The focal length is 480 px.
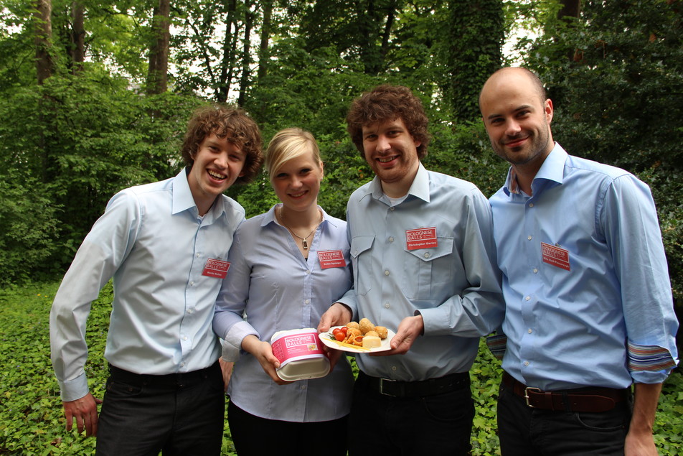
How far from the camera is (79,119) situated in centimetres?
1175

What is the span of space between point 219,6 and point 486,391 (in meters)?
15.3

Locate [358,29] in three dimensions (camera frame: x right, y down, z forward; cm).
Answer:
(55, -651, 1563)

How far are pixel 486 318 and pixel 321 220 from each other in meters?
1.01

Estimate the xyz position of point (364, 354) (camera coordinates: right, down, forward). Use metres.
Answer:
(0.11, 0.59, 2.23)

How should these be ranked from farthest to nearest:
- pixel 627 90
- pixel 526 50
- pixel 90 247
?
pixel 526 50 > pixel 627 90 > pixel 90 247

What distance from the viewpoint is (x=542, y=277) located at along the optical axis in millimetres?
2010

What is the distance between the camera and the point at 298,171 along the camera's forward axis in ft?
7.94

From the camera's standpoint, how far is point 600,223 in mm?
1844

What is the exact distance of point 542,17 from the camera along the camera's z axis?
45.6 ft

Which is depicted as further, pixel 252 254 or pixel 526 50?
pixel 526 50

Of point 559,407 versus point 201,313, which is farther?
point 201,313

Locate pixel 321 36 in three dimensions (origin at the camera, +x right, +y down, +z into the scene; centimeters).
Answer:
(-67, -651, 1620)

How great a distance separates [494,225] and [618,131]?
3.74 meters

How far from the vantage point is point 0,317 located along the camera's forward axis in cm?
785

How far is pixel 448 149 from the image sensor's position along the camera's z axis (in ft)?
25.7

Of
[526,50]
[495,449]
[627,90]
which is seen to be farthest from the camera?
[526,50]

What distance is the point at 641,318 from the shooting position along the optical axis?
173cm

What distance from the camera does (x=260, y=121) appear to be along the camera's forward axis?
1346 centimetres

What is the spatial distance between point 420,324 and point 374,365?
0.33 m

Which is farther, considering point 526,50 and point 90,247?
point 526,50

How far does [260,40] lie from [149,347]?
15.4 metres

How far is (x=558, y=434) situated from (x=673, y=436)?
2501 mm
